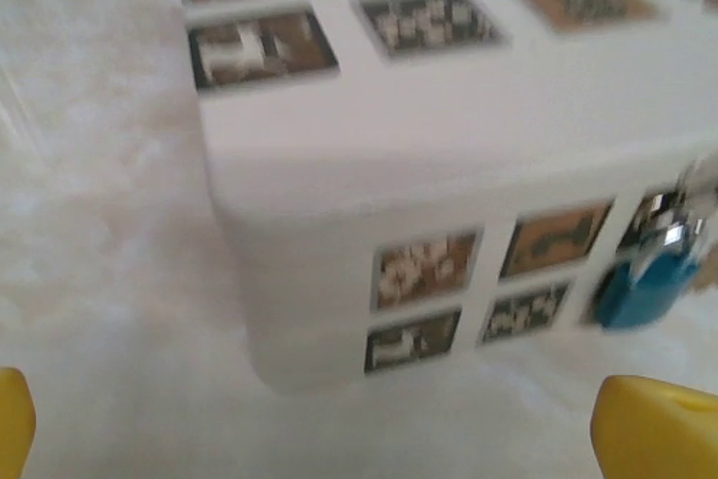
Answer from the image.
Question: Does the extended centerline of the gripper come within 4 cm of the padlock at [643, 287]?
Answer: No

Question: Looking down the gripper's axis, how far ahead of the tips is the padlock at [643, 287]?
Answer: 6.9 cm

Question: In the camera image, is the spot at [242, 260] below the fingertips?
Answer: No

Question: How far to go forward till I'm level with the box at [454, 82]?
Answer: 7.7 cm

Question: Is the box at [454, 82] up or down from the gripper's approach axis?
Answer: Up

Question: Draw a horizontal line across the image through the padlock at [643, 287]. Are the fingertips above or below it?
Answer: Below

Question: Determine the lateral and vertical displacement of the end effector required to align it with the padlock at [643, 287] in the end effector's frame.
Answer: Right by 9.8 cm / down by 2.5 cm

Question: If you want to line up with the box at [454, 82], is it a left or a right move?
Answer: Right

